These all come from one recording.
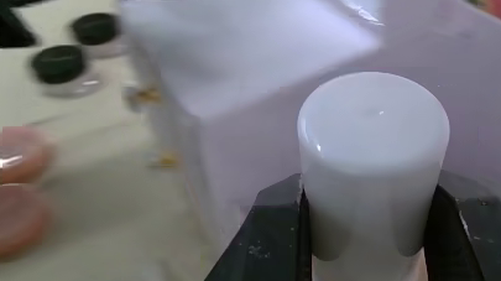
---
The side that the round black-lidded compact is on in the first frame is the left.
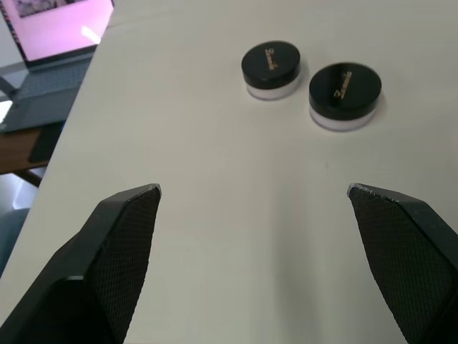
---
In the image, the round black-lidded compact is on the right.
